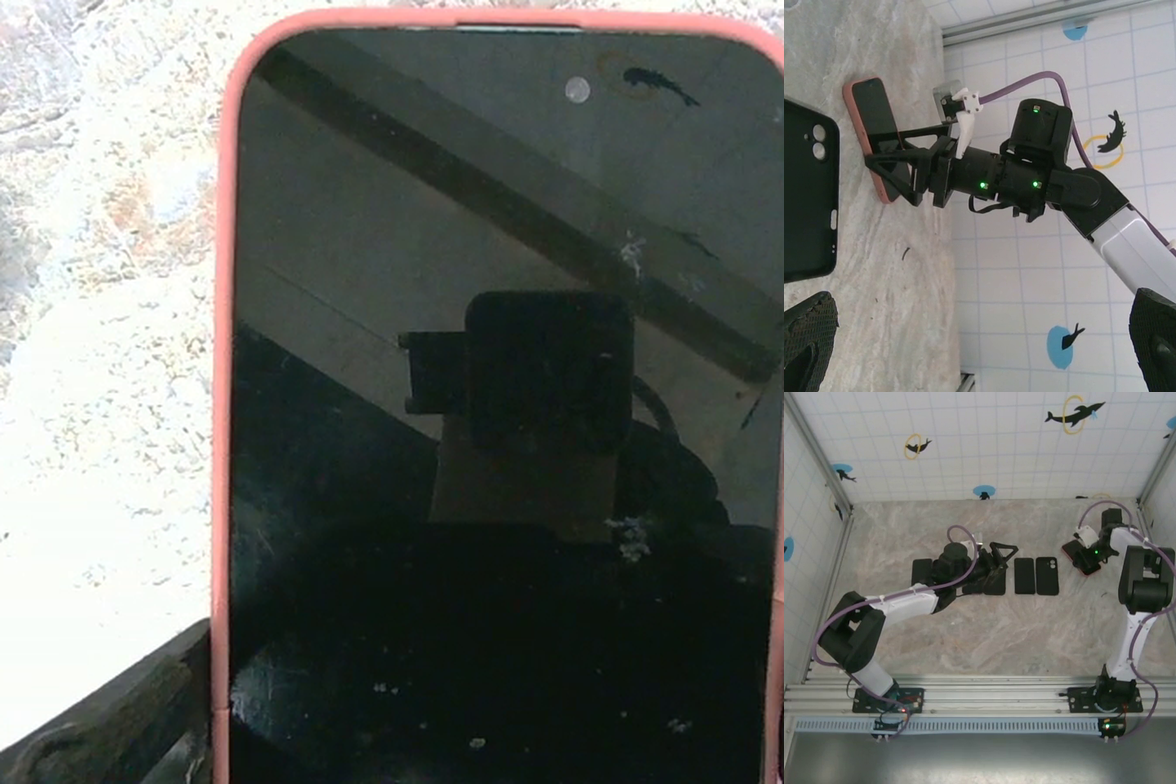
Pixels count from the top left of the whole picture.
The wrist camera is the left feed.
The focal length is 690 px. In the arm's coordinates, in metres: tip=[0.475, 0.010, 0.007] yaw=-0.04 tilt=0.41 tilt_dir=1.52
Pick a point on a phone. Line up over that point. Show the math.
Phone: at (505, 421)
Spot straight below the gripper: (500, 653)
Gap right in the picture ~ 0.001 m
Gap up in the picture ~ 0.033 m
Picture right, in the arm's axes = (cos(yaw), sin(yaw)) = (cos(-0.04), sin(-0.04)) = (0.999, -0.040)
Picture up, in the arm's axes = (-sin(yaw), cos(yaw)) = (0.040, 0.999)
Move = gap right * picture right + gap up * picture up = 0.001 * (0.999, -0.040) + 0.033 * (0.040, 0.999) = (0.002, 0.033) m
Target = tip + move = (0.475, 0.010) + (0.002, 0.033) = (0.477, 0.043) m
Distance to move = sqrt(0.002**2 + 0.033**2) = 0.033 m
Lined up before the move (within 0.02 m)? 0.033 >= 0.02, so no
